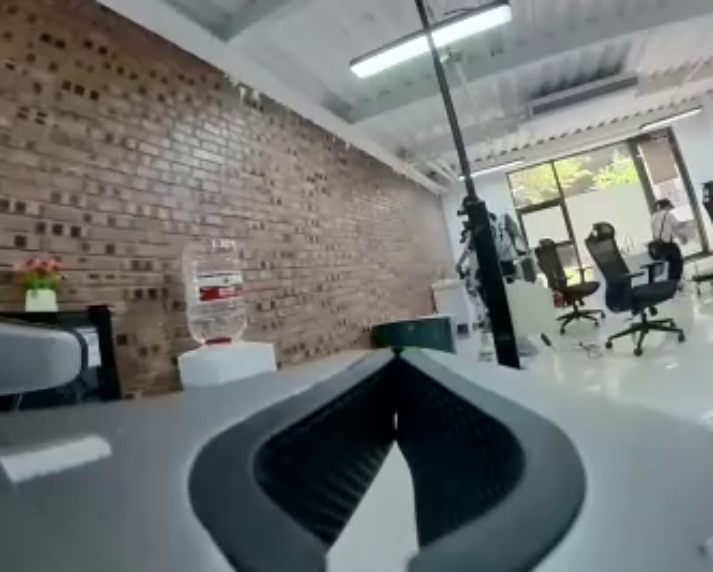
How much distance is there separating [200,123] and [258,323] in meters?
1.01

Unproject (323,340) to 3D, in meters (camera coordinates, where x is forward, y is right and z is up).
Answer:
(2.057, -0.204, -0.336)

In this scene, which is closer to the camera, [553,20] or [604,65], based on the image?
[553,20]

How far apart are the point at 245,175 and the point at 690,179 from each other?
545.3 centimetres

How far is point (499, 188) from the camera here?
13.206 ft

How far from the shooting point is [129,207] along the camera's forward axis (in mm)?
1113

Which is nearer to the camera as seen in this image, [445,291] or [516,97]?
[516,97]

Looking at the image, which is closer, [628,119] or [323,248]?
[323,248]

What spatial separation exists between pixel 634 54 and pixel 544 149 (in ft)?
5.73

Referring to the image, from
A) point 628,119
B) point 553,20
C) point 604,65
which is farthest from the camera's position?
point 628,119

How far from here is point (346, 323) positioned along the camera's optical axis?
2.29 metres

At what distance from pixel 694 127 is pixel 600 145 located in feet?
5.25

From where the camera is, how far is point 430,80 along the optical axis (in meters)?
2.33

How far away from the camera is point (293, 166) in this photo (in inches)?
78.29

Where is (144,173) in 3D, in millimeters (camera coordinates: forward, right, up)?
(1159, -861, 398)

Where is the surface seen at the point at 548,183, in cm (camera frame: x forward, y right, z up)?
(372.1, 258.1, 127.2)

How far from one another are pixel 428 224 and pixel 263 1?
3.44 metres

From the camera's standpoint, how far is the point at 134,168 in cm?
111.9

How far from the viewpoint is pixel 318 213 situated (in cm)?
218.2

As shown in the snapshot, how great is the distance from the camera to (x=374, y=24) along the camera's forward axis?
65.84 inches

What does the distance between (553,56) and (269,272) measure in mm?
2613

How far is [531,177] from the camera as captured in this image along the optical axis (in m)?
3.81

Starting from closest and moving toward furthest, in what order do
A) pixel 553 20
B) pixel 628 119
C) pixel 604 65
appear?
pixel 553 20 < pixel 604 65 < pixel 628 119
